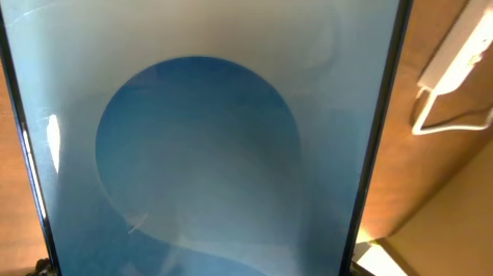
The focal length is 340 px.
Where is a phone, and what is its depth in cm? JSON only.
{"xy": [200, 82], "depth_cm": 6.8}
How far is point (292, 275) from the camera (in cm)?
8.7
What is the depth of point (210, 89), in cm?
6.9
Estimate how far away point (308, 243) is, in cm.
8.3
